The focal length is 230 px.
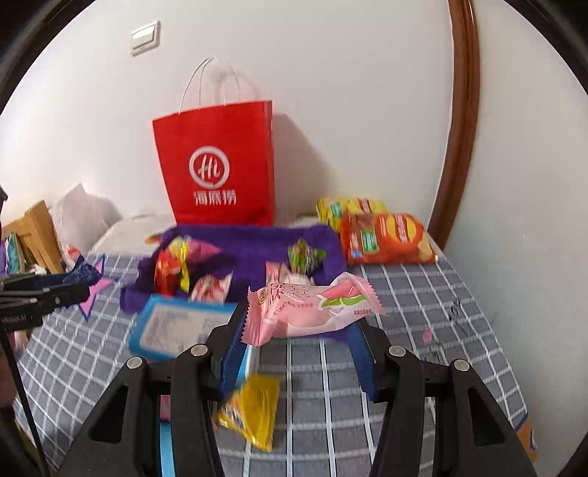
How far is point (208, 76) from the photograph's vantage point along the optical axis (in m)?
0.365

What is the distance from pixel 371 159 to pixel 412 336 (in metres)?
0.416

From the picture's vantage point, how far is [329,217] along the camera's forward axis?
45.4cm

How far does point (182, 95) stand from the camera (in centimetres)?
38.3

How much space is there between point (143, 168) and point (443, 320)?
2.474ft

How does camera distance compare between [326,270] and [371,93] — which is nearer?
[326,270]

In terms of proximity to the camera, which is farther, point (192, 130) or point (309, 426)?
point (192, 130)

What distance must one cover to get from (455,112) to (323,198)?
438 millimetres

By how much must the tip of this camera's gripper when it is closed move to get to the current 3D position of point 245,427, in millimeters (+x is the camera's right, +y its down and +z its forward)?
(-51, 134, 32)

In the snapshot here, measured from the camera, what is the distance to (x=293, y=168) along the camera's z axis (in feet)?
1.697

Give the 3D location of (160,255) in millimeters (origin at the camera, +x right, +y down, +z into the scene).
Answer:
(-231, 10, 329)

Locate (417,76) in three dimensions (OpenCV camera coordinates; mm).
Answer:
(285, -415, 367)

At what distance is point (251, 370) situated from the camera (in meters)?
0.208

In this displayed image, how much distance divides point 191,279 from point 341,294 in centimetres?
32.9

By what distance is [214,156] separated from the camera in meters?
0.371

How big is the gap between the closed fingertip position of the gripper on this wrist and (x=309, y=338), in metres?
0.174

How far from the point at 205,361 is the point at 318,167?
1.685 feet

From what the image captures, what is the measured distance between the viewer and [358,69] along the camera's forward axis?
370 millimetres

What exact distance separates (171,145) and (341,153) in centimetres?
37.7

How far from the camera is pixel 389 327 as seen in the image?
28.9cm

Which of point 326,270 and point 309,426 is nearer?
point 309,426

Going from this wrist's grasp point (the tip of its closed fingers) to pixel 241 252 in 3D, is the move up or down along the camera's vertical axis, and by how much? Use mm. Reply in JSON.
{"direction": "up", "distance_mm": 30}

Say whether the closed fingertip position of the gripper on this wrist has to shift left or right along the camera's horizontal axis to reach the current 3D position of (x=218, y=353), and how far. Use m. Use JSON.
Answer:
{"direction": "left", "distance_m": 0.031}

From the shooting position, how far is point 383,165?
514 mm

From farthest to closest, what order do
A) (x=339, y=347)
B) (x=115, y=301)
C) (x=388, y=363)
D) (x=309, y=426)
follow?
1. (x=115, y=301)
2. (x=339, y=347)
3. (x=309, y=426)
4. (x=388, y=363)

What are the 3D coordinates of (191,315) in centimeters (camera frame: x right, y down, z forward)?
(-12.5, 7.7, 23.5)

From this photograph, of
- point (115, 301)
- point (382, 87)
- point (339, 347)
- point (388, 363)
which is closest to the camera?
point (388, 363)
